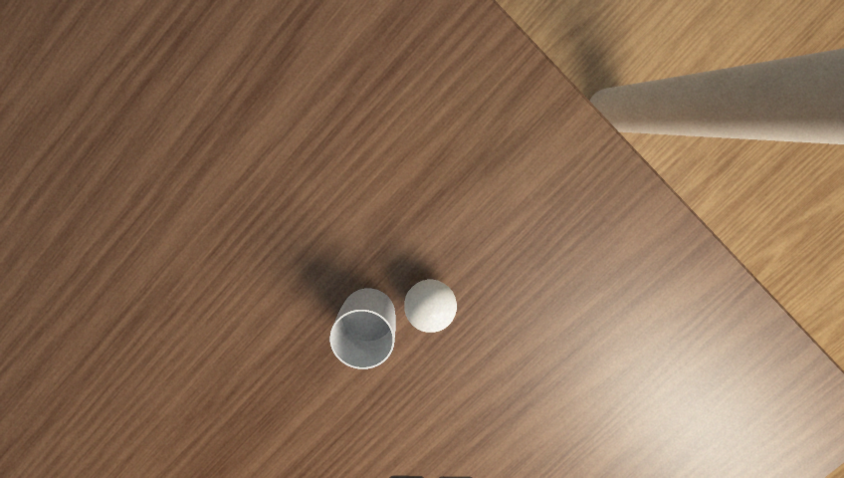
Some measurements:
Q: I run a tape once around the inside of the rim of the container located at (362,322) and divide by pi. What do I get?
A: 1.4 inches.
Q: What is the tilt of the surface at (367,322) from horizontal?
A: 0 degrees.
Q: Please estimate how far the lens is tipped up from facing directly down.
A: 13 degrees.
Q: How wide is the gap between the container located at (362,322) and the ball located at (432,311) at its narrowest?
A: 0.3 inches.
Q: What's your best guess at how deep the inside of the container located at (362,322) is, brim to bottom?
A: 1.3 inches.
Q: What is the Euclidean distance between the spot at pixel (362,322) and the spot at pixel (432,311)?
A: 2.1 inches.
